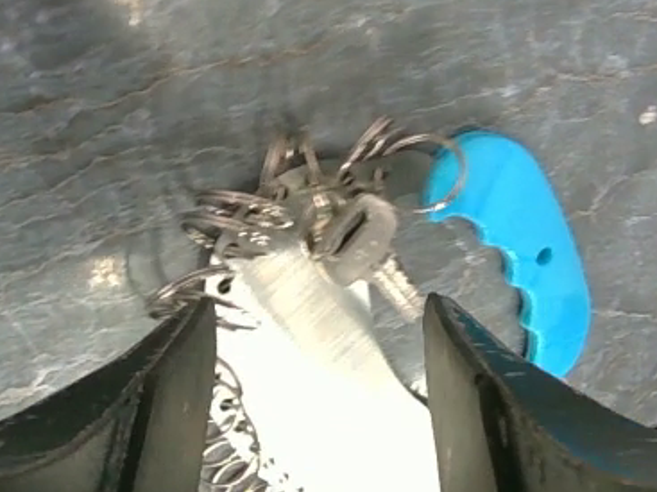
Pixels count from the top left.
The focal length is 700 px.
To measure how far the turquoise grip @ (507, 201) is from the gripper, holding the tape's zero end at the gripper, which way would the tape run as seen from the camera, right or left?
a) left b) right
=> b
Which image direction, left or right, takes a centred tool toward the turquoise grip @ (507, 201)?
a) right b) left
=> a
